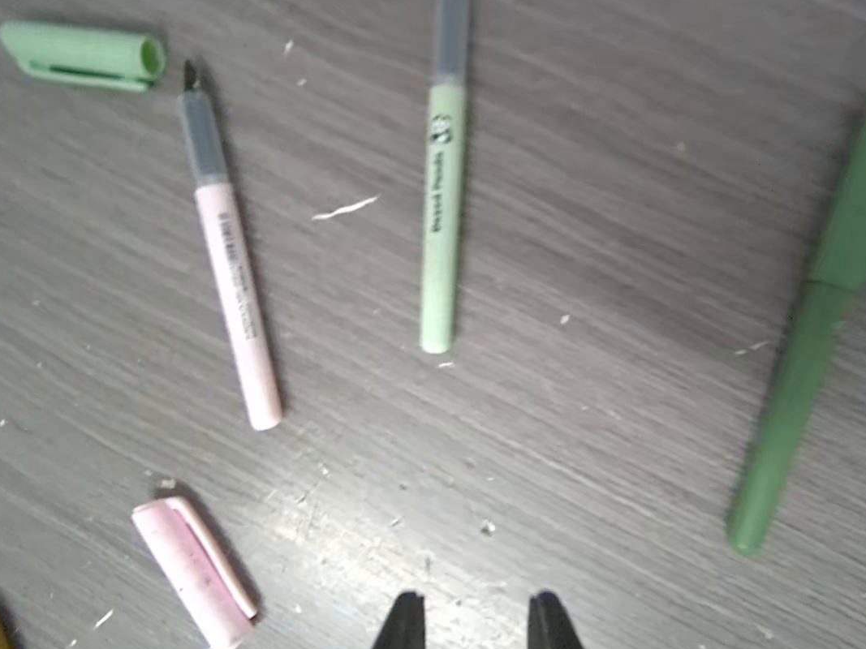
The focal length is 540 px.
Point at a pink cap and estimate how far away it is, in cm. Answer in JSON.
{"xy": [195, 578], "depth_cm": 19.1}
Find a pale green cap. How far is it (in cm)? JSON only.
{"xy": [81, 55], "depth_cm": 19.1}
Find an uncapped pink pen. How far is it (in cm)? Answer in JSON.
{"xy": [229, 254], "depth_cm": 18.6}
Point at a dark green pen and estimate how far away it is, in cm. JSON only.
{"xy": [824, 312], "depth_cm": 15.9}
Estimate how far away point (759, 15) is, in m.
0.169
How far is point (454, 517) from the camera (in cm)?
18.8
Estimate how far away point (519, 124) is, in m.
0.180
